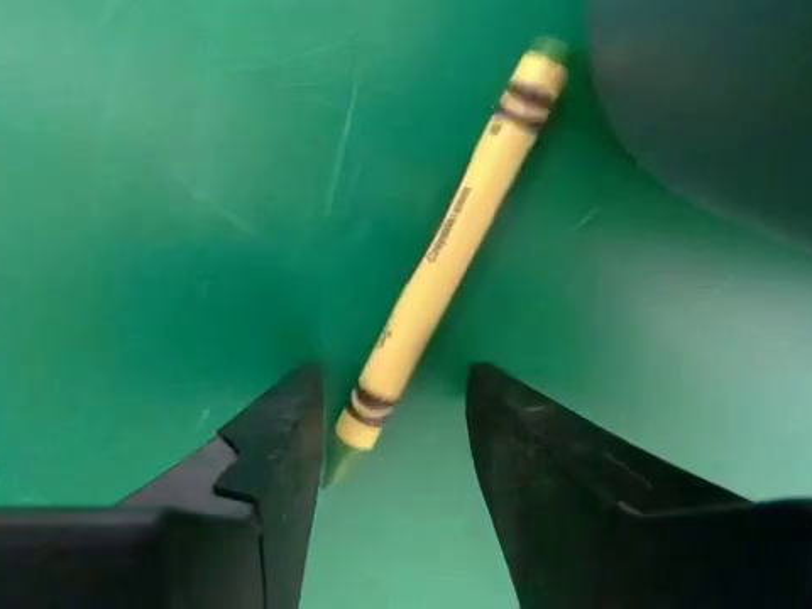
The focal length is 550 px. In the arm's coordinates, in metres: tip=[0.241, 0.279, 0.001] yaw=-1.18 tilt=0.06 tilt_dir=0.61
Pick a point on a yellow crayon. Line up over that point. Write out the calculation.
Yellow crayon: pixel (537, 82)
Where the gripper would land: (405, 388)
Gap right in the image ≈ 0.020 m
Gap up in the image ≈ 0.058 m
Image right, in the arm's axes = (cos(yaw), sin(yaw)) = (cos(-1.18), sin(-1.18)) = (0.381, -0.925)
Image up, in the arm's axes = (-sin(yaw), cos(yaw)) = (0.925, 0.381)
Move = gap right × image right + gap up × image up = 0.020 × (0.381, -0.925) + 0.058 × (0.925, 0.381) = (0.061, 0.004) m
Goal = tip + move = (0.241, 0.279) + (0.061, 0.004) = (0.302, 0.283) m
Distance to move = √(0.061² + 0.004²) = 0.061 m
Lined up to begin with (within 0.02 m)? 0.061 ≥ 0.02, so no
